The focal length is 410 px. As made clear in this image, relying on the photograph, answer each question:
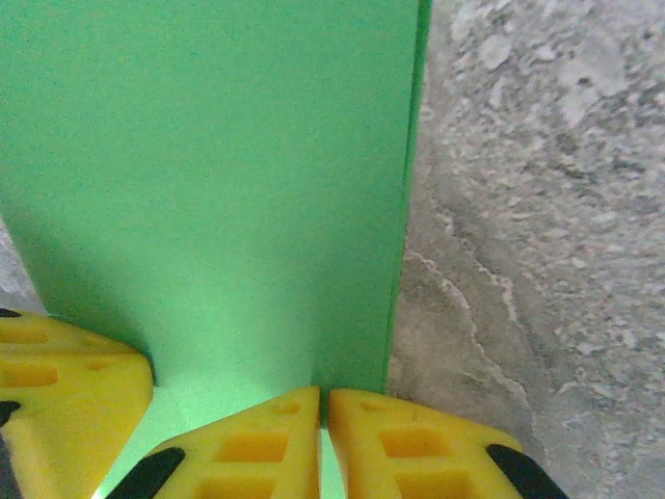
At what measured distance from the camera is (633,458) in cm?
6.9

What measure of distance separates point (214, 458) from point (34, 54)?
0.275 ft

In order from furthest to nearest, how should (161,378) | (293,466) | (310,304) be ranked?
(161,378) → (310,304) → (293,466)

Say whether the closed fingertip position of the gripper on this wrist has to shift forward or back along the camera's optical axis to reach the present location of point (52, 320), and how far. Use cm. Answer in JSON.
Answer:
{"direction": "forward", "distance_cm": 1.9}

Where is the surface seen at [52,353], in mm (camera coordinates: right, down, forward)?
(-66, 24, 95)

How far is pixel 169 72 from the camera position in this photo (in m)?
0.072

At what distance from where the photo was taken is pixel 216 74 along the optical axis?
0.225 feet

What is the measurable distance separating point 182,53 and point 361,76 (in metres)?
0.032

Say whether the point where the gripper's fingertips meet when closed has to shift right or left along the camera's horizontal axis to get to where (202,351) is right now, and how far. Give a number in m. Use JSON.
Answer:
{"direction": "left", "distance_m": 0.033}

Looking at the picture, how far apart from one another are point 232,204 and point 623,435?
0.263ft

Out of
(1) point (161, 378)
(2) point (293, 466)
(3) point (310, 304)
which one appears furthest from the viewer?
(1) point (161, 378)

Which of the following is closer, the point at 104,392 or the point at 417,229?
the point at 417,229

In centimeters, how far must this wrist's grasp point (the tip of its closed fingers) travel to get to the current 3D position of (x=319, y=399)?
0.8

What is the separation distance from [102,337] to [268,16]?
9.3cm

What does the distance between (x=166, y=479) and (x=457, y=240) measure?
0.056m

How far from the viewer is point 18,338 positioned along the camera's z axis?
4.02 inches

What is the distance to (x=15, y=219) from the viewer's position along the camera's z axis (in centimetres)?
10.4

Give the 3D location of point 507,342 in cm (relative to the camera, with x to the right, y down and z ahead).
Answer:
(3.0, 1.6, 6.9)

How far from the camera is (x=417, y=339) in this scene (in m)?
0.076

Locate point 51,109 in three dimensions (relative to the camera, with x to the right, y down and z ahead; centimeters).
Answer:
(-6.0, -3.0, 8.5)

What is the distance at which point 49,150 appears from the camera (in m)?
0.090

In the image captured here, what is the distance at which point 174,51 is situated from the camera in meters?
0.069

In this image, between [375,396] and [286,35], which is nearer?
[286,35]

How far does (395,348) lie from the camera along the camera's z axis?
78 mm

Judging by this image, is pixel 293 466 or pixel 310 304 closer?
pixel 293 466

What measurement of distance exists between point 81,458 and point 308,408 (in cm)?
5.3

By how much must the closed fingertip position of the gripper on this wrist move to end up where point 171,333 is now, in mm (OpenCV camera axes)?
(-41, -15, 6)
